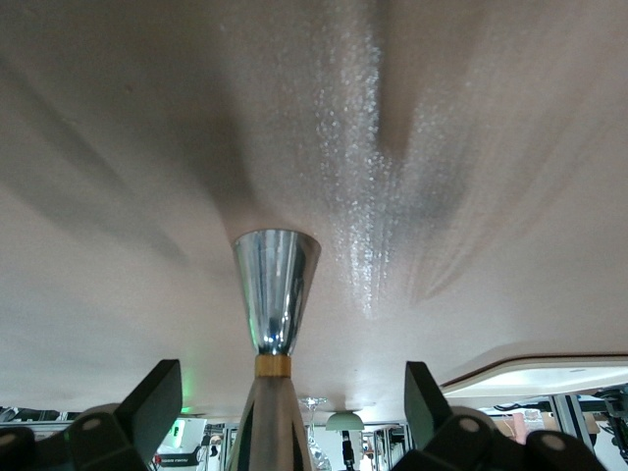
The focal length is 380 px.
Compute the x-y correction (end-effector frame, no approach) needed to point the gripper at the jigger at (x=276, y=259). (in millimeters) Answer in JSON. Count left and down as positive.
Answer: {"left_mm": 7, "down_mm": -54}
